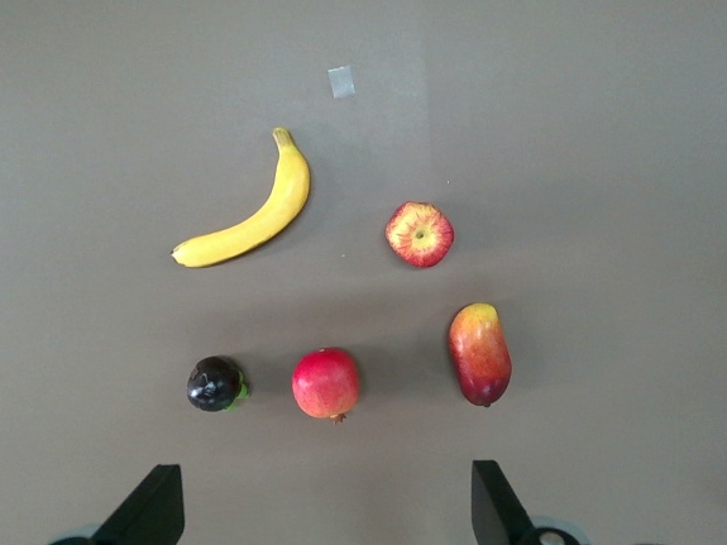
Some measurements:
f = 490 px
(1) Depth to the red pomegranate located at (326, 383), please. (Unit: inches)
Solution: 21.2 in
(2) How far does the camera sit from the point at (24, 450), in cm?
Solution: 61.8 cm
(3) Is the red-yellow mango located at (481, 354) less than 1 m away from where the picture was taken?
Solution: Yes
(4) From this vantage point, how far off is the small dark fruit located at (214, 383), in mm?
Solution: 547 mm
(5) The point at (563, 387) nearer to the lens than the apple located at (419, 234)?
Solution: No
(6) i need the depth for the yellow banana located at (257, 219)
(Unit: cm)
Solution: 53.5 cm
